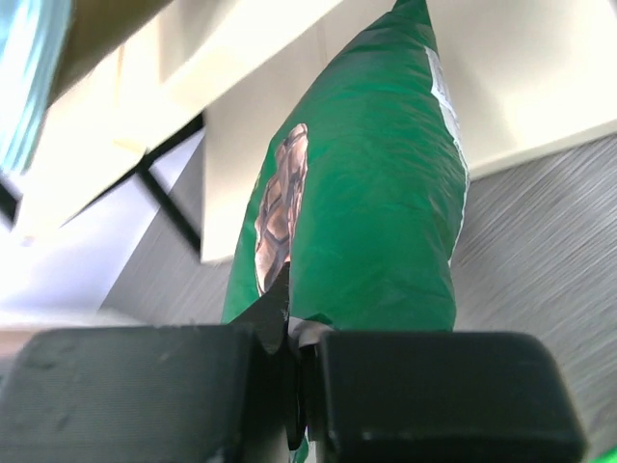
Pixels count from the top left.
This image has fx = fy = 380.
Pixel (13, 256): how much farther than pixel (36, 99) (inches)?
20.8 in

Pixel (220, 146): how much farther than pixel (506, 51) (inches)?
9.8 in

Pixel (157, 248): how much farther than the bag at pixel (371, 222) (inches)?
21.4 in

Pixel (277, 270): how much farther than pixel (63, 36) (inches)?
1.6 in

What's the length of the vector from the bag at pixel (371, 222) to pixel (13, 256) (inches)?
29.1 in

